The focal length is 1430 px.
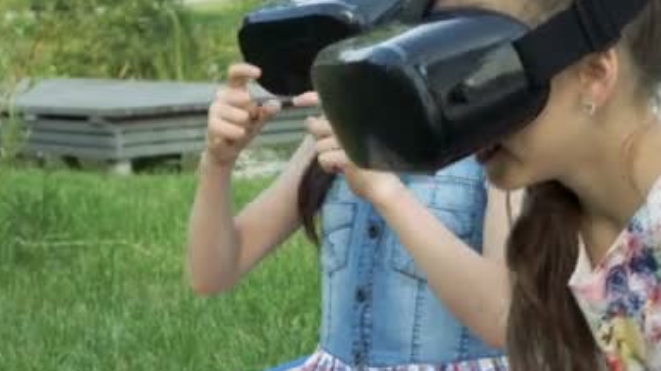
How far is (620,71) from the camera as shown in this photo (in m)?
1.39

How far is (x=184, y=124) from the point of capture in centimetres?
763

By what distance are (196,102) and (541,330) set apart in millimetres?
6048

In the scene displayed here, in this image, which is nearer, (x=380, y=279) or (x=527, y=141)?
(x=527, y=141)

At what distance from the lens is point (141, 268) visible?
4.39 meters

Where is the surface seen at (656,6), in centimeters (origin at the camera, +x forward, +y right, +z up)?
(140, 32, 18)

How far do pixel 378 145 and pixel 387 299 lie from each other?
755 mm

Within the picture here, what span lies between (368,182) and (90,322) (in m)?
2.10

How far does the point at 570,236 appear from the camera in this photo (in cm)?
156

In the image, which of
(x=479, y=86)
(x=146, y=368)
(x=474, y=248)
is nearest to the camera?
(x=479, y=86)

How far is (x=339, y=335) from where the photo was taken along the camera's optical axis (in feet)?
6.90

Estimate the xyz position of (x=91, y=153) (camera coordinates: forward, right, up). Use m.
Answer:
(7.60, -1.25, 0.17)

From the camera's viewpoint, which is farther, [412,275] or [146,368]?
[146,368]

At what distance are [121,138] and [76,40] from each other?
3.30 meters

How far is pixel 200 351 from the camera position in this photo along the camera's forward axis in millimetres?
3467

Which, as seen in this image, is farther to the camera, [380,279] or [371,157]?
[380,279]

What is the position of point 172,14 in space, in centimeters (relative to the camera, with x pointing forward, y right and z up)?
(1068, -117, 127)

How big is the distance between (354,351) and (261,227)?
27cm

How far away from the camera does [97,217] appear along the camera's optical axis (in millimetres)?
5160

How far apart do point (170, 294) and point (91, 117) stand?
3502 mm

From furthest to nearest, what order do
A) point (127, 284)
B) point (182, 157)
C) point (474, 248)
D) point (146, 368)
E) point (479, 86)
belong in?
point (182, 157) > point (127, 284) > point (146, 368) > point (474, 248) > point (479, 86)

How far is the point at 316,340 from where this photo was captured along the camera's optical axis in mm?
3466

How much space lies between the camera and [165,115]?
24.6ft
